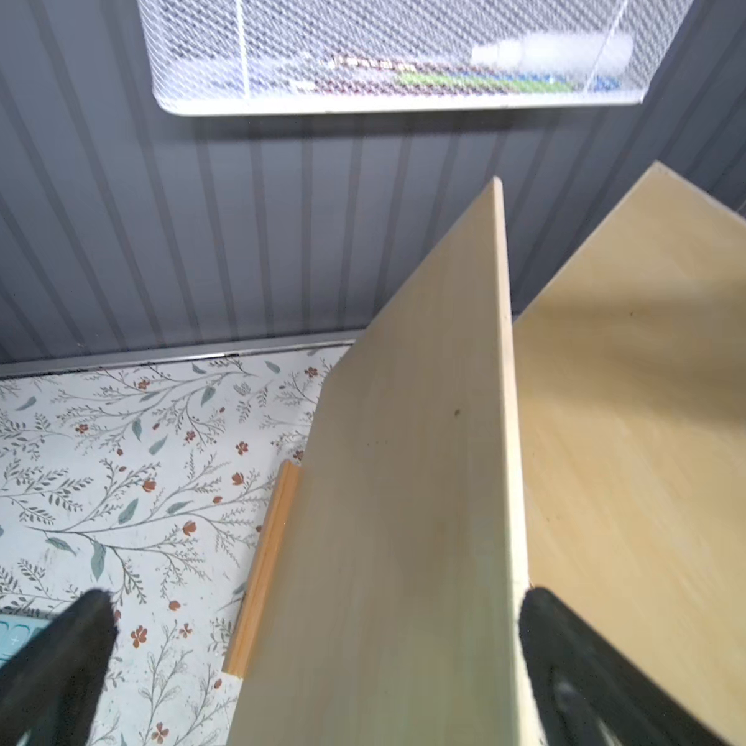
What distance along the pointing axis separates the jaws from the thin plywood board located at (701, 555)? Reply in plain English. The approach depth from the fingertips to the thin plywood board located at (701, 555) is about 5.3 in.
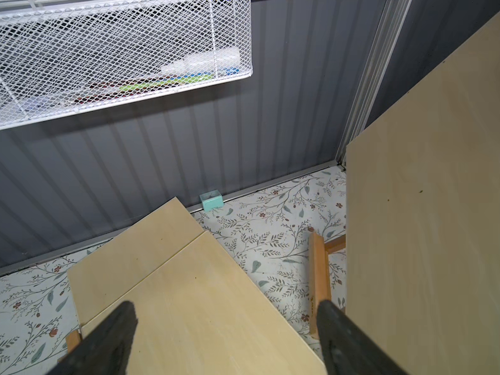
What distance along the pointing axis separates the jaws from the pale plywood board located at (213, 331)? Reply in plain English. The approach depth from the fingertips to the pale plywood board located at (213, 331) is about 6.3 in.
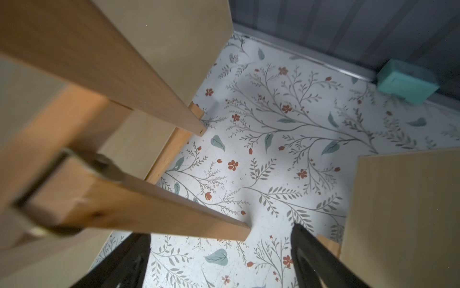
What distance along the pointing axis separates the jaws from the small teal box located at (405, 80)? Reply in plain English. The approach depth from the fingertips to the small teal box located at (405, 80) is about 7.4 in.
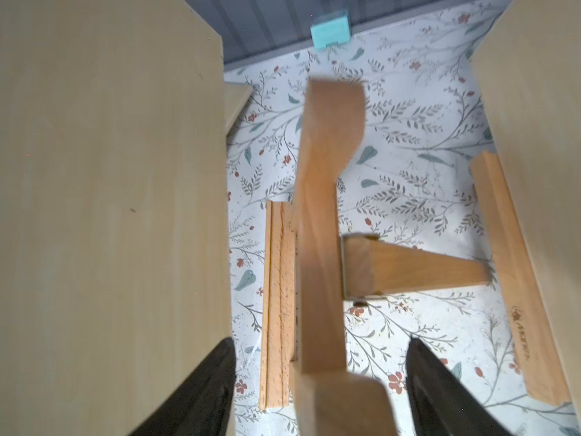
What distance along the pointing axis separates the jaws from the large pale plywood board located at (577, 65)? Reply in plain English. The approach depth from the fingertips to the large pale plywood board located at (577, 65) is about 5.1 in.
